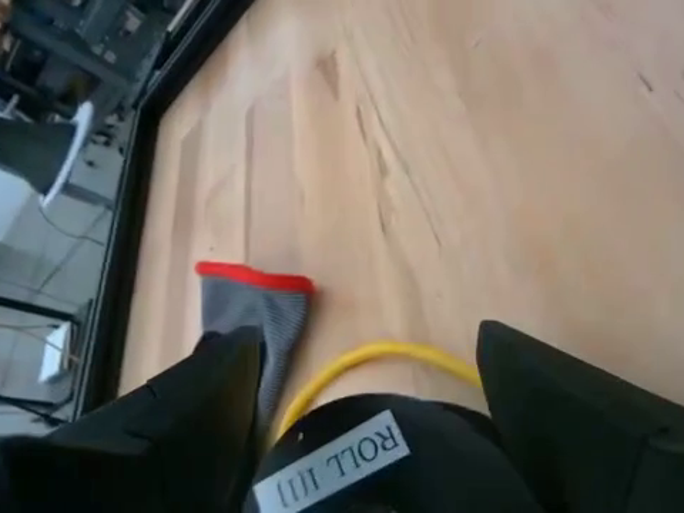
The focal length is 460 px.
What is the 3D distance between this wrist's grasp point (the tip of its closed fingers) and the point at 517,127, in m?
0.117

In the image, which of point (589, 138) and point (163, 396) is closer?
point (163, 396)

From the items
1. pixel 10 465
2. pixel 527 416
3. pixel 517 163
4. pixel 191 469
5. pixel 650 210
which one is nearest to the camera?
pixel 10 465

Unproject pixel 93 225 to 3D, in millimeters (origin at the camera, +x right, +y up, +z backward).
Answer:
(-1124, 138, -2054)

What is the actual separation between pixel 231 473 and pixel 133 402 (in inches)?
1.16

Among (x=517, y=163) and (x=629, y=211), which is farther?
(x=517, y=163)

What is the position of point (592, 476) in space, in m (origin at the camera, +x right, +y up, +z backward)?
(0.037, -0.033, -0.068)

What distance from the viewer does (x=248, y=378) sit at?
0.304ft

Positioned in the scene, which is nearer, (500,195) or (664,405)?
(664,405)

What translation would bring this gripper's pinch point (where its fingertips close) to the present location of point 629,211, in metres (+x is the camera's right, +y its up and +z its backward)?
(0.081, 0.034, -0.035)

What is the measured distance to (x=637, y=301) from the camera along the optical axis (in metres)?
0.135

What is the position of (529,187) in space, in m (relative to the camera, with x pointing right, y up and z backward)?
(0.068, 0.025, -0.170)

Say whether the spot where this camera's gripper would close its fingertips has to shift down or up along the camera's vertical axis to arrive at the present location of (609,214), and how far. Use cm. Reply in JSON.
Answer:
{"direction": "up", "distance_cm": 3.4}

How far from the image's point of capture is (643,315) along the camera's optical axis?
0.133m

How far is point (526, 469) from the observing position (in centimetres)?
8.6

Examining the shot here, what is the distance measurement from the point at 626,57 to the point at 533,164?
0.045 meters

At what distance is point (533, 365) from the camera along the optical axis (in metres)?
0.082

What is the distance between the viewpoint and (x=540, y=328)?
151mm

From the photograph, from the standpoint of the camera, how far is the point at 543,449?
0.080 m

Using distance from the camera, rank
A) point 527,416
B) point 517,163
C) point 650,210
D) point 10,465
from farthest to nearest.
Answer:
1. point 517,163
2. point 650,210
3. point 527,416
4. point 10,465

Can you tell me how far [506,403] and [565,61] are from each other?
142 millimetres

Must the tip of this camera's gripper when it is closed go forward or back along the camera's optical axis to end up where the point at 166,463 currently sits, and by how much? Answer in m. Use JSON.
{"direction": "back", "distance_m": 0.053}

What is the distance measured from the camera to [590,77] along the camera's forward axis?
0.546 feet

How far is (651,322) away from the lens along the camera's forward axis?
13.1 centimetres

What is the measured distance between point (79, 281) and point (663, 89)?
2222mm

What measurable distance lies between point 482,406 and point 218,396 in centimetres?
10.8

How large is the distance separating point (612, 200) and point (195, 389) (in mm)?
140
